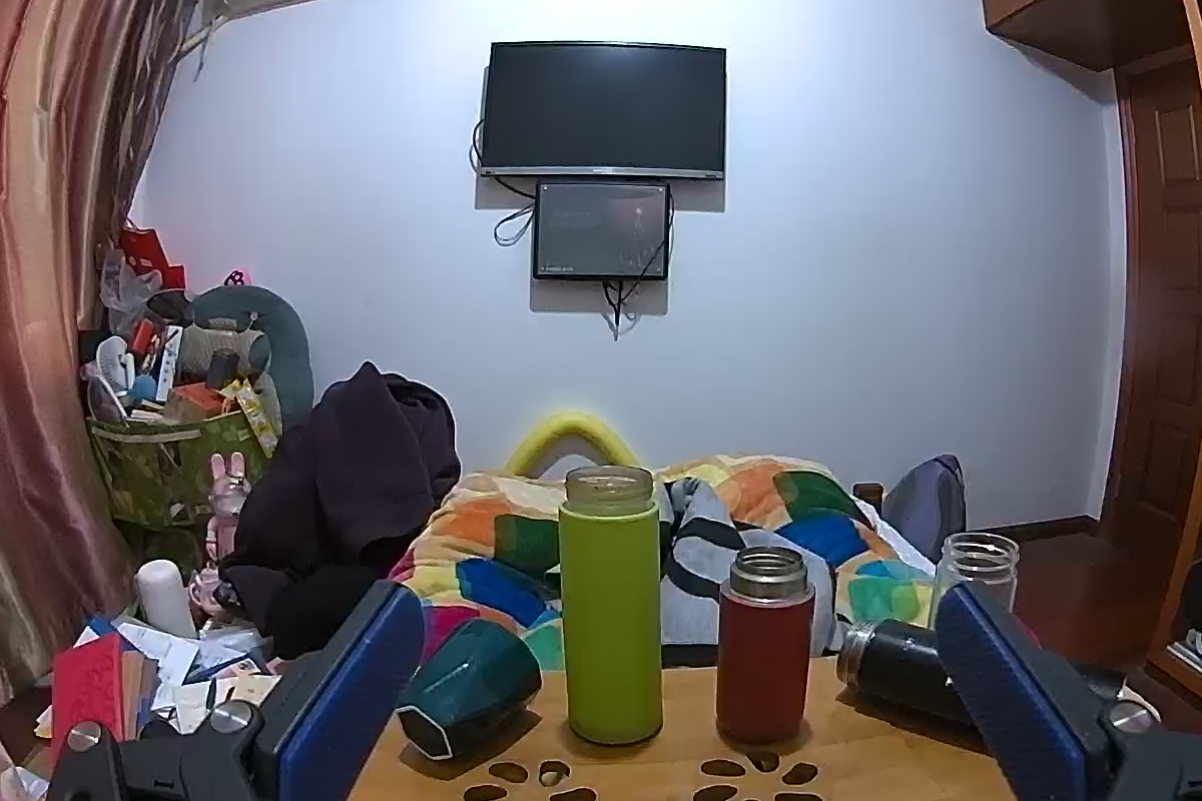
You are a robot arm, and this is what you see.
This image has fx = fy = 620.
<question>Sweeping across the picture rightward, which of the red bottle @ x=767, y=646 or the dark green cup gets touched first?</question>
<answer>the dark green cup</answer>
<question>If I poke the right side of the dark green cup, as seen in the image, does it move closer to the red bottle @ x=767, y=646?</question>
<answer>no</answer>
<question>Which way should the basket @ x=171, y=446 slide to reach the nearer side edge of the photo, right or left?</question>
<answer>left</answer>
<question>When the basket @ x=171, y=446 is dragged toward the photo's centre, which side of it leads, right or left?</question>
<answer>right</answer>
